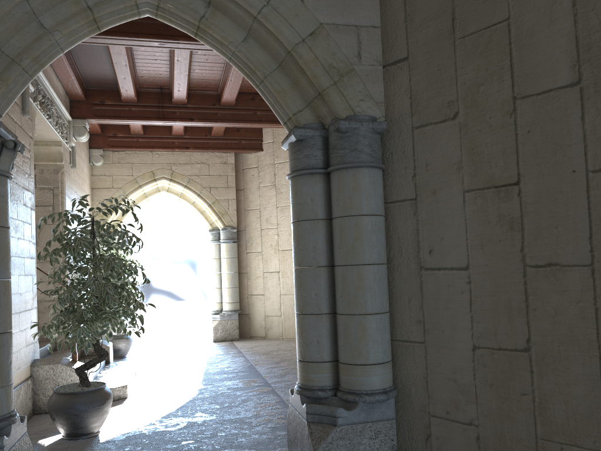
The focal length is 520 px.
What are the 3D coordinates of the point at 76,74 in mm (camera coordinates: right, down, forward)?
(-2382, -1855, 5517)

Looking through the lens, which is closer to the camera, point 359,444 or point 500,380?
point 500,380

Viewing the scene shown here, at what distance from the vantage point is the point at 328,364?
253cm

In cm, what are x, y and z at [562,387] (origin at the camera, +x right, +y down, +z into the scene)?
(100, 53, 199)

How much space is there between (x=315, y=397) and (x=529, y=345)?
101 centimetres

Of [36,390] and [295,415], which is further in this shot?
[36,390]

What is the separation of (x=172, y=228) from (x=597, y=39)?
8.58m

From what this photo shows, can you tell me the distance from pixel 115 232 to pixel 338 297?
171 centimetres

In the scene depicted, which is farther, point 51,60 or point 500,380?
point 51,60

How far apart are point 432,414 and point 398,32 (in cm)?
184

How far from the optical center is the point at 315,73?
2446 millimetres

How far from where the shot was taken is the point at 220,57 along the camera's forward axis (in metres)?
5.52

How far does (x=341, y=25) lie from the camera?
2492 millimetres

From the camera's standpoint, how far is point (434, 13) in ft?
7.85

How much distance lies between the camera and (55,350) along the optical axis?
17.9 ft

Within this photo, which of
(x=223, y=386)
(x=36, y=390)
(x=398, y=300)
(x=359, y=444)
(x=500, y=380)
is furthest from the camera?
(x=223, y=386)

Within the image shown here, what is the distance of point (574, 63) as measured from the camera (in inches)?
76.7

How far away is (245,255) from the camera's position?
27.3 feet

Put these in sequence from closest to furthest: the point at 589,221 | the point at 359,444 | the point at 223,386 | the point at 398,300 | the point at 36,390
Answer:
1. the point at 589,221
2. the point at 359,444
3. the point at 398,300
4. the point at 36,390
5. the point at 223,386

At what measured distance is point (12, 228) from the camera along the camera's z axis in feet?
12.2

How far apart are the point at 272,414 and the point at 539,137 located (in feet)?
8.71

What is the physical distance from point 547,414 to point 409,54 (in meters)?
1.70

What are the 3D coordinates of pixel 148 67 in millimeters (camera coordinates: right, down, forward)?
(-1667, -1997, 5692)
